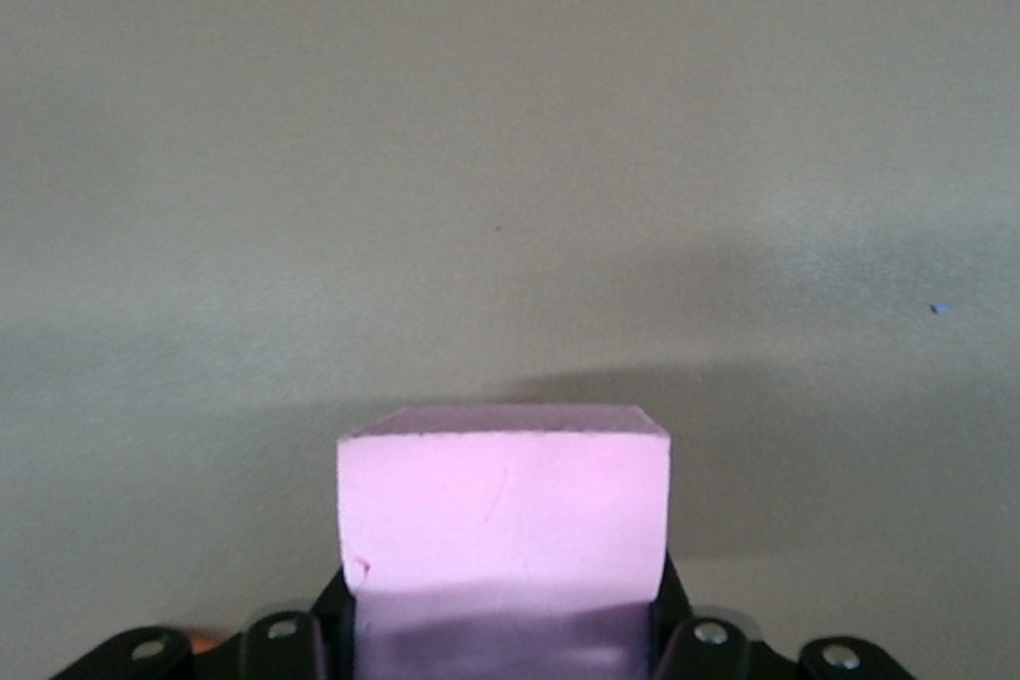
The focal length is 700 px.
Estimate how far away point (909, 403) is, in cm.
24.0
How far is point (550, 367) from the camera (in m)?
0.239
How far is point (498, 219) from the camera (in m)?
0.239
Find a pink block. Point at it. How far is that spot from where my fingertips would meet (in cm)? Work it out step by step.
Where the fingertips would meet: at (513, 588), depth ≈ 16.4 cm
Pink block: at (505, 525), depth ≈ 12.3 cm
Forward = object depth − fingertip depth = 12.3 − 16.4 = -4.1 cm
Right of the fingertips ≈ 0.1 cm
Down from the fingertips ≈ -2.7 cm
Straight-line distance = √(forward² + right² + down²) = √((-4.1)² + 0.1² + (-2.7)²) = 4.9 cm
